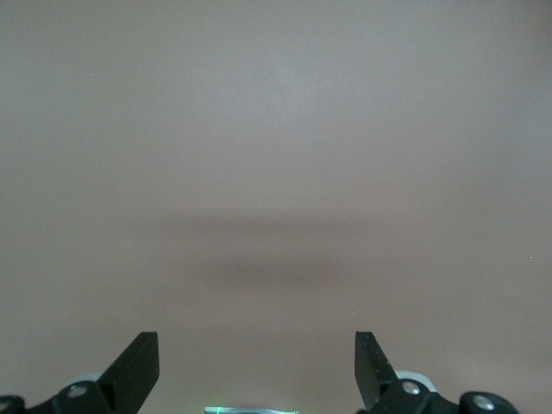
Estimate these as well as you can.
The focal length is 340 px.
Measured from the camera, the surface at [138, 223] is 606 millimetres away.
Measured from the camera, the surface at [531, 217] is 605 millimetres away.
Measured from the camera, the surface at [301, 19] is 538 millimetres away.
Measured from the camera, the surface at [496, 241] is 613 millimetres away.
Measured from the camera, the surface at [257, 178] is 590 millimetres away.
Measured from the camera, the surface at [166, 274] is 625 millimetres away.
